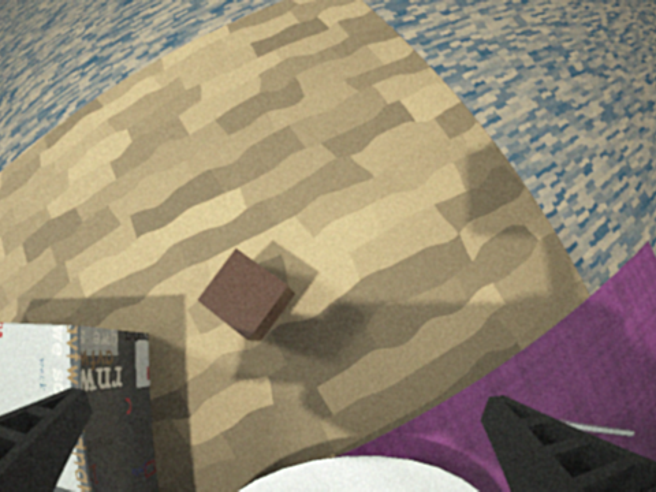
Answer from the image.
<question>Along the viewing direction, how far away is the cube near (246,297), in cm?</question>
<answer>14.0 cm</answer>
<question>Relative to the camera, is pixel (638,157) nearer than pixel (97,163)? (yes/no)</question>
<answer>No</answer>
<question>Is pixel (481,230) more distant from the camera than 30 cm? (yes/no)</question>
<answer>No</answer>
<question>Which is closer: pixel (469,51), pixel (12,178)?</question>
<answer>Pixel (12,178)</answer>
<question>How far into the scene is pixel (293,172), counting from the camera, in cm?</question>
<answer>18.2 cm</answer>
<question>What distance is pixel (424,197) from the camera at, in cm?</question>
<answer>17.7 cm</answer>
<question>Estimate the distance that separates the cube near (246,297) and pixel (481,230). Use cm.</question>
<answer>11.6 cm</answer>
